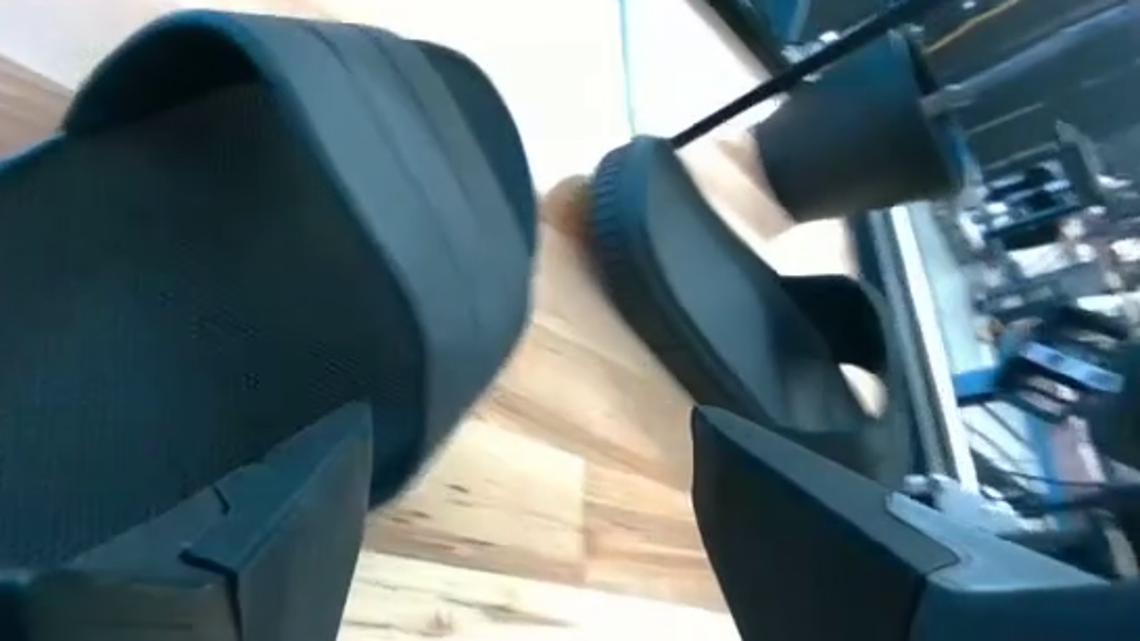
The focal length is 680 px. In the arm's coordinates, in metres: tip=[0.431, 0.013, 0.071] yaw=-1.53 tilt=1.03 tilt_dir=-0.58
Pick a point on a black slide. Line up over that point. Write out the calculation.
Black slide: at (168, 335)
Going straight down, the gripper lands at: (250, 510)
Error right in the image ≈ -0.038 m
Error up in the image ≈ 0.031 m
Image right, in the arm's axes = (cos(yaw), sin(yaw)) = (cos(-1.53), sin(-1.53)) = (0.041, -0.999)
Image up, in the arm's axes = (-sin(yaw), cos(yaw)) = (0.999, 0.041)
Move = error right × image right + error up × image up = -0.038 × (0.041, -0.999) + 0.031 × (0.999, 0.041) = (0.029, 0.039) m
Goal = tip + move = (0.431, 0.013) + (0.029, 0.039) = (0.460, 0.052) m
Distance to move = √(0.029² + 0.039²) = 0.049 m
Lined up before the move (within 0.02 m)? 0.049 ≥ 0.02, so no
